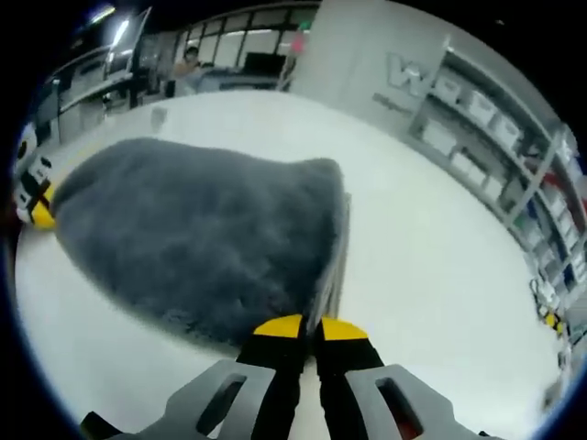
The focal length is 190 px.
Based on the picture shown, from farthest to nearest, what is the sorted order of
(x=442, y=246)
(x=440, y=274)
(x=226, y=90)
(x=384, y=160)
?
(x=226, y=90)
(x=384, y=160)
(x=442, y=246)
(x=440, y=274)

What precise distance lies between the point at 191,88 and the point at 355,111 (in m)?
2.378

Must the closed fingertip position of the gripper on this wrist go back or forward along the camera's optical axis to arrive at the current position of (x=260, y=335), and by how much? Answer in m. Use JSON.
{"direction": "back", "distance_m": 0.048}

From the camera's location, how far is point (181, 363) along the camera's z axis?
0.268 ft

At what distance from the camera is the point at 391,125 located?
2.348m

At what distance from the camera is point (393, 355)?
122 mm

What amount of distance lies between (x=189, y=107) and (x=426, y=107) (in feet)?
8.780

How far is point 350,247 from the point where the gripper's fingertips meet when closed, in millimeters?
83

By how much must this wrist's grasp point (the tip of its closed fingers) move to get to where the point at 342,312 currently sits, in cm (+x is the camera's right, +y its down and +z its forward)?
(1.8, 1.1, 1.4)

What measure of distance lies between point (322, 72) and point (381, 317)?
11.260 ft

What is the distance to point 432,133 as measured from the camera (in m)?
1.783

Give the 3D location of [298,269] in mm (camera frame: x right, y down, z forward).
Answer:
(-5, 27, 126)

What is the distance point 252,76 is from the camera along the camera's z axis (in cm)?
195.5

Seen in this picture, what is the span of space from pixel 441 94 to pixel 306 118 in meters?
2.086

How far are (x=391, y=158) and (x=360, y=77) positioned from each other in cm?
271.1

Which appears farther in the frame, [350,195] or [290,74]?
[290,74]

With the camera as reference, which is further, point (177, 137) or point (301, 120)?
point (301, 120)

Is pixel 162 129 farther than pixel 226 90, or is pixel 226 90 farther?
pixel 226 90

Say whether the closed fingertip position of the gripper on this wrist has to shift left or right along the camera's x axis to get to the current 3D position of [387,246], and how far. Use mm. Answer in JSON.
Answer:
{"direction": "right", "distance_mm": 85}

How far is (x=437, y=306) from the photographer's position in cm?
16.8

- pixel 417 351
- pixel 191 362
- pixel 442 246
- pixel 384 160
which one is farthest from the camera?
pixel 384 160

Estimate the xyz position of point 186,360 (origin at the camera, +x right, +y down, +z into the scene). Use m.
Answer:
(-0.076, 0.084, 0.085)

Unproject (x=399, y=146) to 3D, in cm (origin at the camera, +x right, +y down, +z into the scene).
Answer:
(38.8, -34.2, 69.1)

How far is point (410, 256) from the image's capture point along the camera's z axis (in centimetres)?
21.4

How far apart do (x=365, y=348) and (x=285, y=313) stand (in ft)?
0.185

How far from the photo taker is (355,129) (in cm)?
62.0

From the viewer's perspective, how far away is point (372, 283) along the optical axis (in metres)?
0.170
